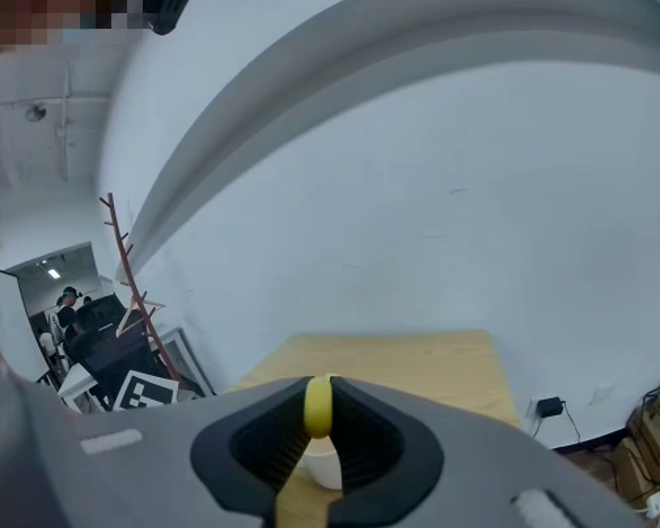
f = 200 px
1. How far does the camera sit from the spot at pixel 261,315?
The distance from the camera to the spot at pixel 261,315 comes out to 74.7 centimetres.
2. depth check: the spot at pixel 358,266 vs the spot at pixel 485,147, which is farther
Comparing the spot at pixel 485,147 and the spot at pixel 358,266, the more distant object is the spot at pixel 358,266.
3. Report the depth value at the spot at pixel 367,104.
The spot at pixel 367,104 lies at roughly 40.4 centimetres from the camera.
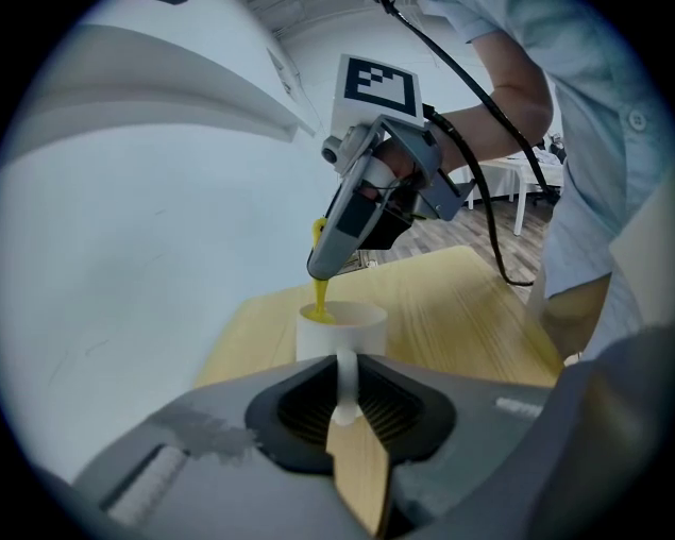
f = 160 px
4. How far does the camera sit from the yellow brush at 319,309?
The distance from the camera to the yellow brush at 319,309 comes out to 14.7 centimetres.
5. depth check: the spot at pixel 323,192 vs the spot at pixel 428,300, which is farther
Comparing the spot at pixel 428,300 and the spot at pixel 323,192, the more distant object is the spot at pixel 323,192.
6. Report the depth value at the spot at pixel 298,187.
The spot at pixel 298,187 lies at roughly 109.2 centimetres from the camera.
